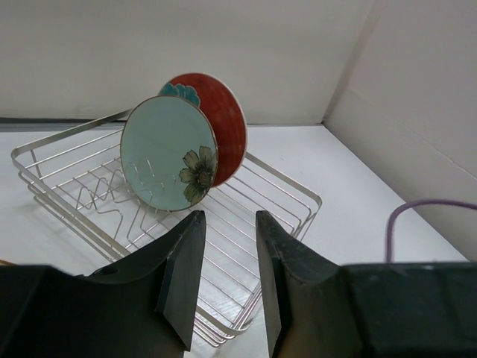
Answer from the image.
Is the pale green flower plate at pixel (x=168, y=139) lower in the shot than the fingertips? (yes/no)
No
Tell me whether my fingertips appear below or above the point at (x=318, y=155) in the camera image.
Below
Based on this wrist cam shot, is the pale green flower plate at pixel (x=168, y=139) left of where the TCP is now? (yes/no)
Yes
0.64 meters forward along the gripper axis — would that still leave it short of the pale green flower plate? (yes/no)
No
